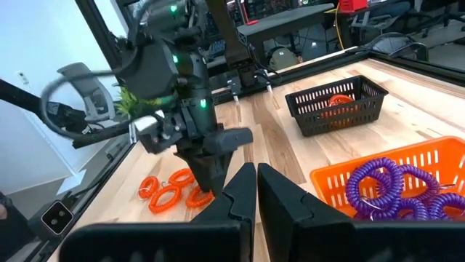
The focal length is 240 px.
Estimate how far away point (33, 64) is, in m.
2.692
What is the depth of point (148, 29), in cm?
25.9
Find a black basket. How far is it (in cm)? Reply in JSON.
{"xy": [320, 118], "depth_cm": 40.7}
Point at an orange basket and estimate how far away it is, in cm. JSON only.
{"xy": [437, 155], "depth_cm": 24.6}
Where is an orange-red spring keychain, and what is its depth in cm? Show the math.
Pixel: (149, 185)
Edges: (139, 196), (155, 178)
Size in pixels = sqrt((155 - 139)^2 + (196 - 178)^2) = 24 px
True size ≈ 4.4 cm
Depth = focal length * true size / size in pixels = 240 * 4.4 / 24 = 44.0 cm
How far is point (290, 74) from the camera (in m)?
0.768
